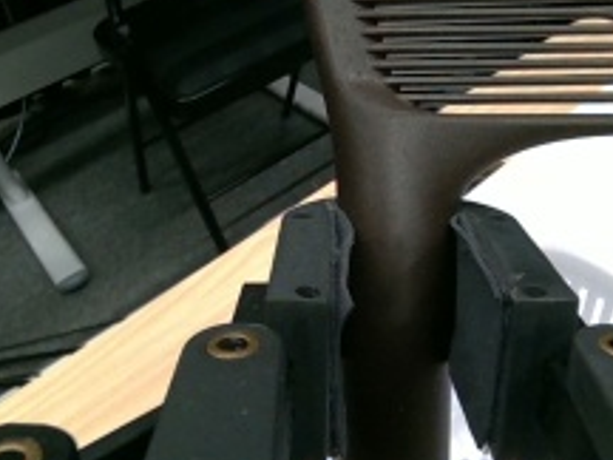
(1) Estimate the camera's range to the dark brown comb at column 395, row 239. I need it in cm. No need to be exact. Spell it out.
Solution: Ten centimetres
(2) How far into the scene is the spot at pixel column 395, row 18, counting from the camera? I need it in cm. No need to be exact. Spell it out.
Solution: Eleven centimetres
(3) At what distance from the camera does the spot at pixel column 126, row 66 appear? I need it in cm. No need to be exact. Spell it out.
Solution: One hundred four centimetres
